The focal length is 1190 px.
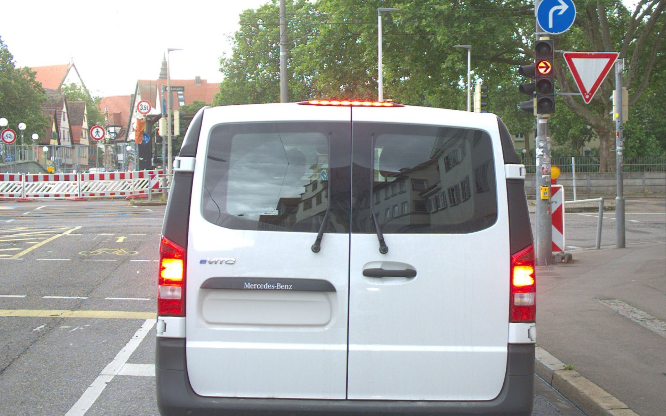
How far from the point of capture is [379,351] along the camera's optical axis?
5484 millimetres

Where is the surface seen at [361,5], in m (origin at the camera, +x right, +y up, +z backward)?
(1.18, 7.50, -45.27)

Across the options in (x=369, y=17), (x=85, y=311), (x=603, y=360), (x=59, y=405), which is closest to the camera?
(x=59, y=405)

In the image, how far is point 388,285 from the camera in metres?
5.39

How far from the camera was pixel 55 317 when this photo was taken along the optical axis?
1189cm

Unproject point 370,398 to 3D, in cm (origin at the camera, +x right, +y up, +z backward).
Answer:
(18, -90, -550)

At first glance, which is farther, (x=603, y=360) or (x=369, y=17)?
(x=369, y=17)

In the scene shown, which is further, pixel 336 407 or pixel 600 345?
pixel 600 345

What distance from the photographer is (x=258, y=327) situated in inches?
214

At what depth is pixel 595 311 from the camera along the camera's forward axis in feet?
40.7

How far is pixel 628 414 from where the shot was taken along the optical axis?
7214 millimetres

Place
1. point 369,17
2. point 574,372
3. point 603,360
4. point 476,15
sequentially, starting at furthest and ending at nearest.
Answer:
point 369,17
point 476,15
point 603,360
point 574,372

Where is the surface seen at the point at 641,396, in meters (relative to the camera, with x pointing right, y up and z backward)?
(2.05, -1.26, -7.86)

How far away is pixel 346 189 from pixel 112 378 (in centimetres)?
397

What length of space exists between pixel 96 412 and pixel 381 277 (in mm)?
2970

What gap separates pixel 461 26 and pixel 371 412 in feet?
123

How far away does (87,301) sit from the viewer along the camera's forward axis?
13187 millimetres

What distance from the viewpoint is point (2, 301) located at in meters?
13.0

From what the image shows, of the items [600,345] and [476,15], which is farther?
[476,15]

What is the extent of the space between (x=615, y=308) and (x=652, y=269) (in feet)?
13.6

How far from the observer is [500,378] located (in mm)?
5517

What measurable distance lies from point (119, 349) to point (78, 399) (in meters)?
2.11

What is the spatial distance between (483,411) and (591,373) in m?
3.38
